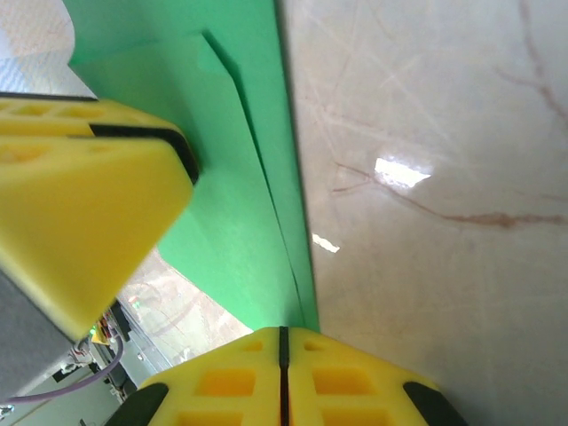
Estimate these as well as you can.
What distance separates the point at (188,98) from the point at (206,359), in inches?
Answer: 2.2
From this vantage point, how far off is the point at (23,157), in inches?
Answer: 2.7
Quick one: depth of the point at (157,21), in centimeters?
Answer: 7.2
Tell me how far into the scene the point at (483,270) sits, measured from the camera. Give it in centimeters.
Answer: 4.5
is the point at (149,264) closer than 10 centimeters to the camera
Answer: No
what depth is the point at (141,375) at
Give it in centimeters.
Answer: 49.1
